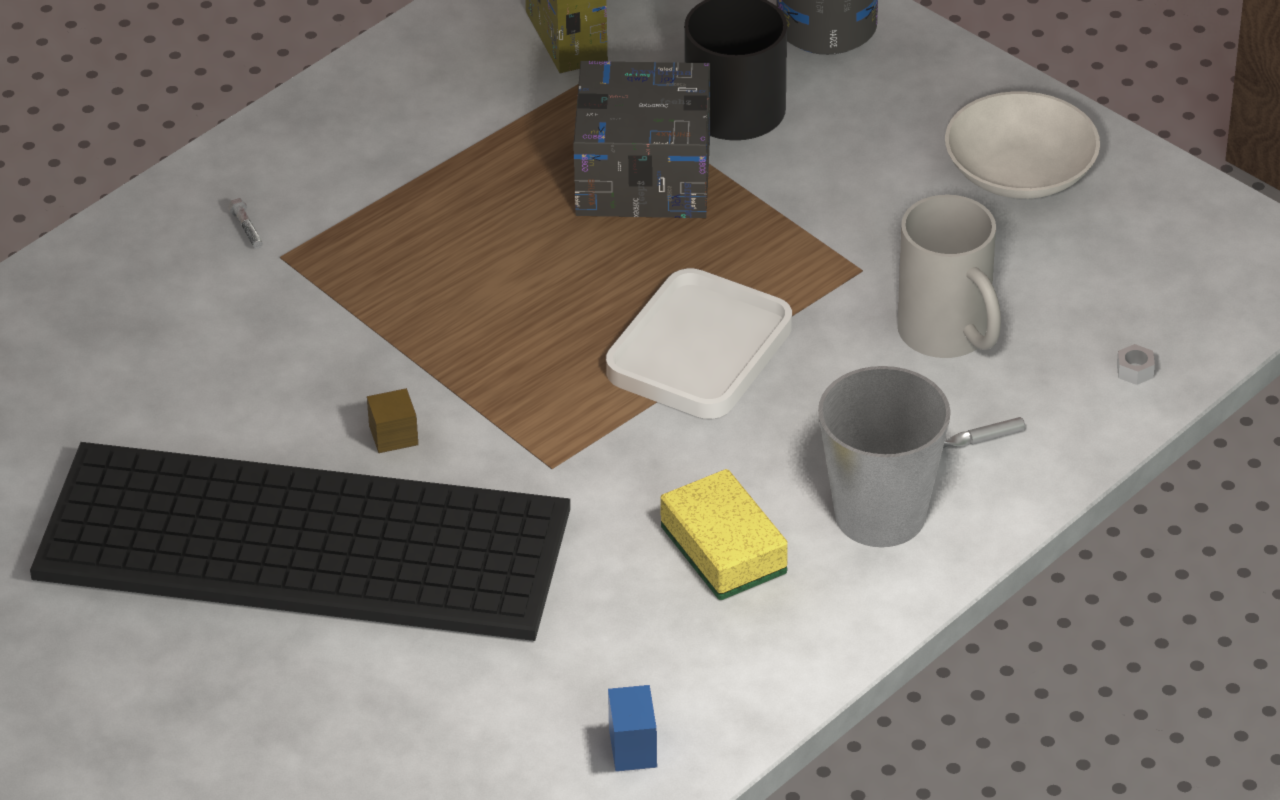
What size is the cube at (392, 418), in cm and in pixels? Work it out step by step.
Physical size ≈ 4.1 cm
Opposite edges: (387, 392), (398, 448)
Apparent size = √((398 - 387)² + (448 - 392)²) = 57 px
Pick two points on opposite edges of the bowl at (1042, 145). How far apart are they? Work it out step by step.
Physical size ≈ 11.8 cm
Opposite edges: (945, 145), (1099, 145)
Apparent size = 1099 - 945 = 154 px
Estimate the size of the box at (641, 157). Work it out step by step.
Physical size ≈ 12.0 cm
Opposite edges: (640, 216), (643, 62)
Apparent size = √((643 - 640)² + (216 - 62)²) = 154 px
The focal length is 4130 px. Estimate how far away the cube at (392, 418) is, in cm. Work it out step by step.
Depth = focal length · physical size / apparent size = 4130 · 4.1 / 57 = 297.1 cm
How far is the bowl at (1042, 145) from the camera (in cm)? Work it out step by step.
Depth = focal length · physical size / apparent size = 4130 · 11.8 / 154 = 316.5 cm
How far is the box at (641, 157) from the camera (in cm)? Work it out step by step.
Depth = focal length · physical size / apparent size = 4130 · 12.0 / 154 = 321.8 cm
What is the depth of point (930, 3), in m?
4.582
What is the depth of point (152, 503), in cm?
290.8
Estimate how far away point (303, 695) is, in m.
2.797
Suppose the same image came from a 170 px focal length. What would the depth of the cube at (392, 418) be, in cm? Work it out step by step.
Depth = focal length · physical size / apparent size = 170 · 4.1 / 57 = 12.2 cm
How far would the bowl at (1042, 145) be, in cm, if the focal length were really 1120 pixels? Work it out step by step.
Depth = focal length · physical size / apparent size = 1120 · 11.8 / 154 = 85.8 cm
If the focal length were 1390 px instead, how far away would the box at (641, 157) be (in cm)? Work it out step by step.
Depth = focal length · physical size / apparent size = 1390 · 12.0 / 154 = 108.3 cm
